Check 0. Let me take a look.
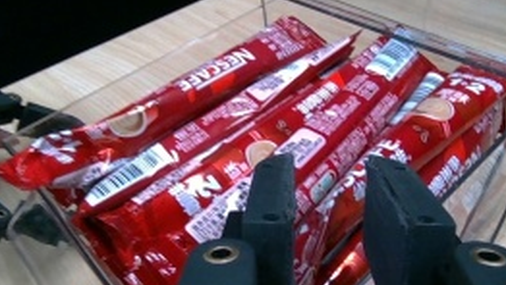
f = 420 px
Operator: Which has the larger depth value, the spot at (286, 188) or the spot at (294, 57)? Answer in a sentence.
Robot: Of the spot at (286, 188) and the spot at (294, 57), the more distant from the viewpoint is the spot at (294, 57).
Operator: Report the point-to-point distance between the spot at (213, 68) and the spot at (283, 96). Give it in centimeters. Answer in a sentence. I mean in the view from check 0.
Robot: The real-world distance between the spot at (213, 68) and the spot at (283, 96) is approximately 3.2 cm.
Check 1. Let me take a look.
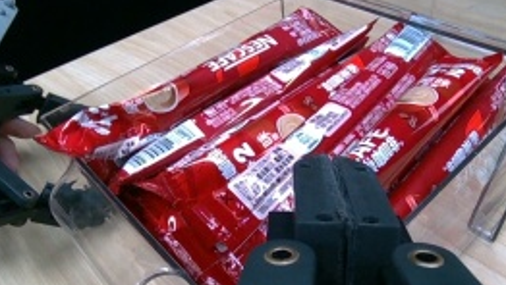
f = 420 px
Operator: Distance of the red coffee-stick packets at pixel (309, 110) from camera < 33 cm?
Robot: Yes.
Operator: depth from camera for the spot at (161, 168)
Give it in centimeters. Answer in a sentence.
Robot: The camera sees the spot at (161, 168) at a depth of 16.0 cm.
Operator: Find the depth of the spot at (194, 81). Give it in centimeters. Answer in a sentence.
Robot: The camera is separated from the spot at (194, 81) by 17.8 cm.
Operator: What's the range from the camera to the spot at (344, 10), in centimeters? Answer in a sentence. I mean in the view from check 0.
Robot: In camera coordinates, the spot at (344, 10) has a depth of 19.6 cm.
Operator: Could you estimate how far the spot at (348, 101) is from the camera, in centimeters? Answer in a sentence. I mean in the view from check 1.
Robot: The depth of the spot at (348, 101) is 15.3 cm.
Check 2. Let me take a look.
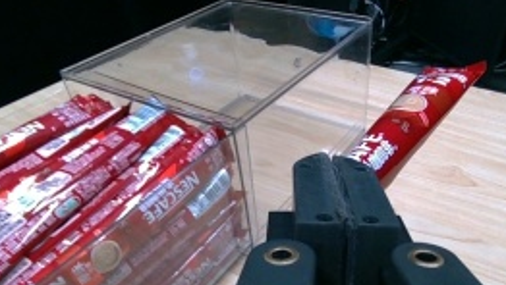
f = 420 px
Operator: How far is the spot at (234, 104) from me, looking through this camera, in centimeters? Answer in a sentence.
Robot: Along the camera's viewing axis, the spot at (234, 104) is 46.6 cm out.
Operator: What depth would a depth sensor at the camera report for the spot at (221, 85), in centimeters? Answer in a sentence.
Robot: The distance between the lens and the spot at (221, 85) is 44.4 cm.
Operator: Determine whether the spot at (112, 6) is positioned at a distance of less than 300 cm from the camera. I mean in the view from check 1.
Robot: Yes.
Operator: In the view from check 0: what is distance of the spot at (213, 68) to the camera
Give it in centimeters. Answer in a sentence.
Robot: The distance from the camera to the spot at (213, 68) is 18.3 cm.
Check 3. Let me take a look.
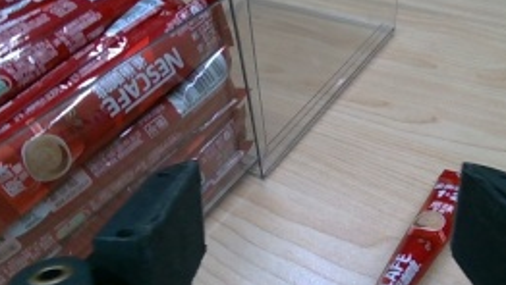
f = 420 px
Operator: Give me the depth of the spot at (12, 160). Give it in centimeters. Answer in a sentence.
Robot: The z-distance from the camera to the spot at (12, 160) is 13.0 cm.
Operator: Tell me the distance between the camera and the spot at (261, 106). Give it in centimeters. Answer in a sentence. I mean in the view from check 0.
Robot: Looking through the camera, the spot at (261, 106) is about 17.6 cm away.
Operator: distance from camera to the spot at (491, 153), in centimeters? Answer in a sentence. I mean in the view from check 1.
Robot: Seen from the camera, the spot at (491, 153) lies at a depth of 15.2 cm.
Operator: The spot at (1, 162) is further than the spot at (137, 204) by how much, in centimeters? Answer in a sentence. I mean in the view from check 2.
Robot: The range offset of the spot at (1, 162) beyond the spot at (137, 204) is 4.1 cm.
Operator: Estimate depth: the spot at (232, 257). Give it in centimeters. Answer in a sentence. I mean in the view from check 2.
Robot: The distance from the camera to the spot at (232, 257) is 27.7 cm.
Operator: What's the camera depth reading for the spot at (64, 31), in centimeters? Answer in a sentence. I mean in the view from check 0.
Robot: By my estimate, the spot at (64, 31) is 99.3 cm from the camera.
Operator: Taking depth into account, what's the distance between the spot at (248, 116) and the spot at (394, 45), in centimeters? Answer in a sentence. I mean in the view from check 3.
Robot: In the real scene, the spot at (248, 116) and the spot at (394, 45) are separated by 16.9 cm, point to point.
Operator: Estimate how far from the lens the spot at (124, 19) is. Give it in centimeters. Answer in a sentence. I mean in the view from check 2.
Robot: The camera depth at the spot at (124, 19) is 131.4 cm.
